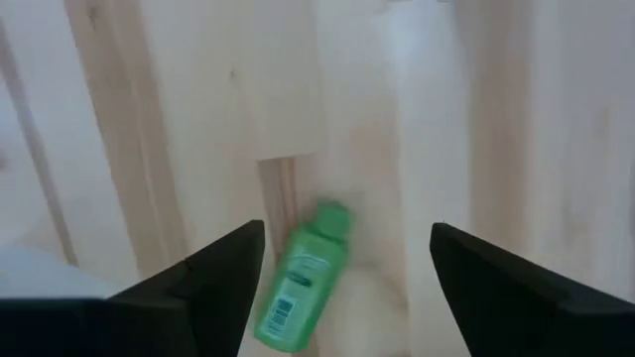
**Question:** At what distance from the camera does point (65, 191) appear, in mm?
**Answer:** 197 mm.

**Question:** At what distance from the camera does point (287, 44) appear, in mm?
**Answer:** 183 mm.

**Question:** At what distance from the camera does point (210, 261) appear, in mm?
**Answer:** 74 mm.

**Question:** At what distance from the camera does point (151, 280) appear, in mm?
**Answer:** 65 mm.

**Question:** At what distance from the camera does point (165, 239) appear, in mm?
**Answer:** 206 mm.

